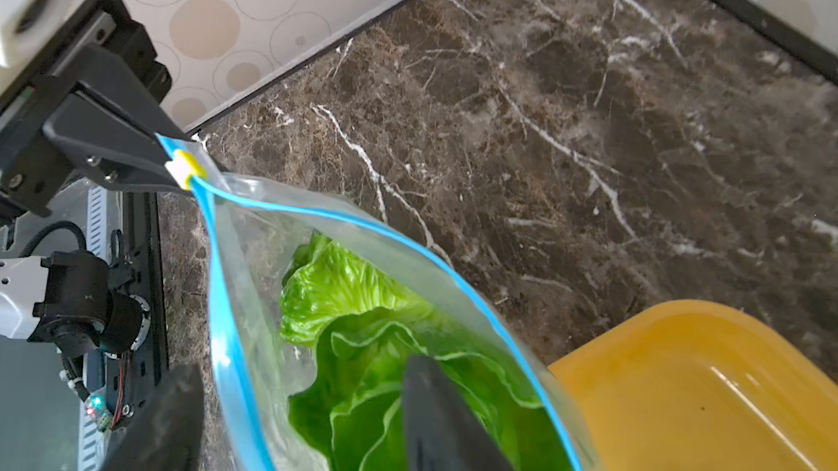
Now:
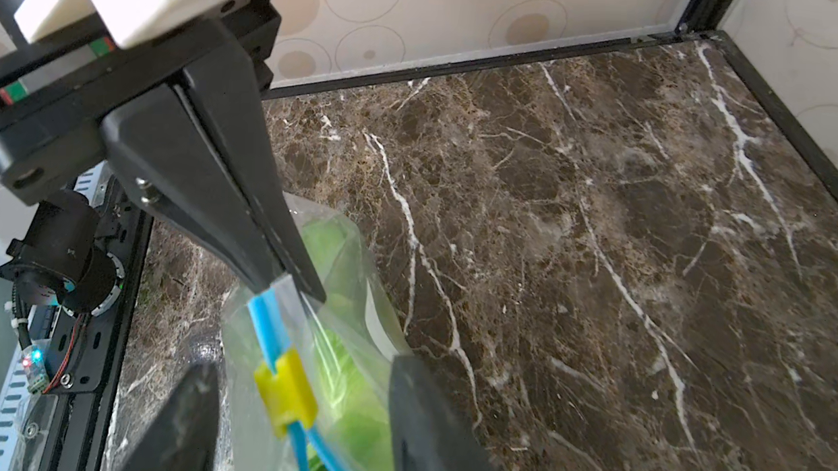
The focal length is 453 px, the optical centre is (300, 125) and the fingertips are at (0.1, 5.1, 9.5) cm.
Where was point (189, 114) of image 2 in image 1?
[93, 103]
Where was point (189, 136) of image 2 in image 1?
[99, 115]
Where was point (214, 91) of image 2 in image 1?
[103, 84]
